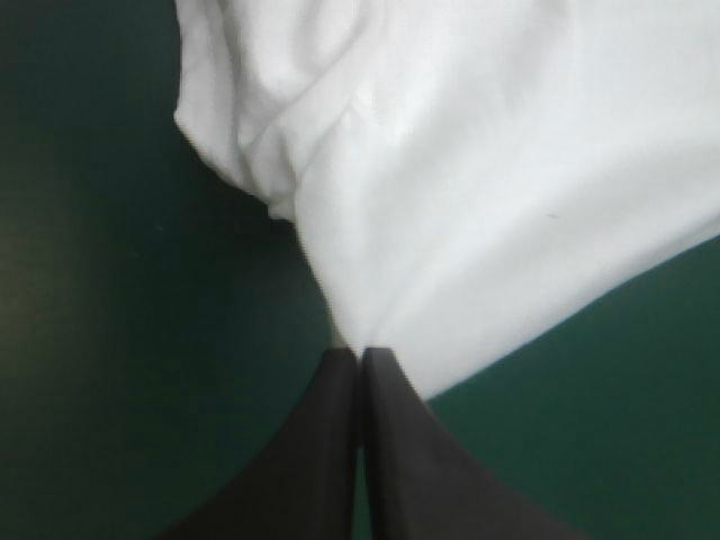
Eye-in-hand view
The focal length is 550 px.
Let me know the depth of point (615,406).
10.1 in
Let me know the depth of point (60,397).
8.2 in
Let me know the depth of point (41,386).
8.2 in
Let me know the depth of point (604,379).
9.9 in
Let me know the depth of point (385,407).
3.6 in
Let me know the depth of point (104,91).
7.7 in
